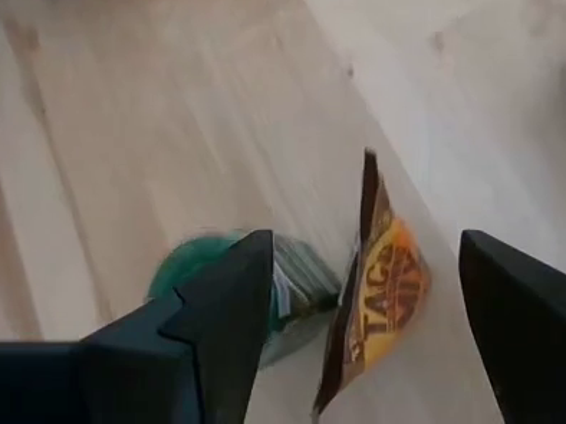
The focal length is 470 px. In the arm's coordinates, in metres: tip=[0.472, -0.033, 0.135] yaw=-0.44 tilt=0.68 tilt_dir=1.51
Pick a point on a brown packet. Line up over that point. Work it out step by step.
Brown packet: at (385, 289)
Where the gripper would land: (406, 263)
Gap right in the picture: about -0.007 m
Gap up in the picture: about -0.010 m
Picture right, in the arm's axes = (cos(yaw), sin(yaw)) = (cos(-0.44), sin(-0.44)) = (0.905, -0.426)
Picture up, in the arm's axes = (-sin(yaw), cos(yaw)) = (0.426, 0.905)
Move = gap right * picture right + gap up * picture up = -0.007 * (0.905, -0.426) + (-0.010) * (0.426, 0.905) = (-0.011, -0.006) m
Goal = tip + move = (0.472, -0.033) + (-0.011, -0.006) = (0.461, -0.039) m
Distance to move = sqrt((-0.011)^2 + (-0.006)^2) = 0.013 m
Lined up before moving (within 0.02 m)? 0.013 < 0.02, so yes
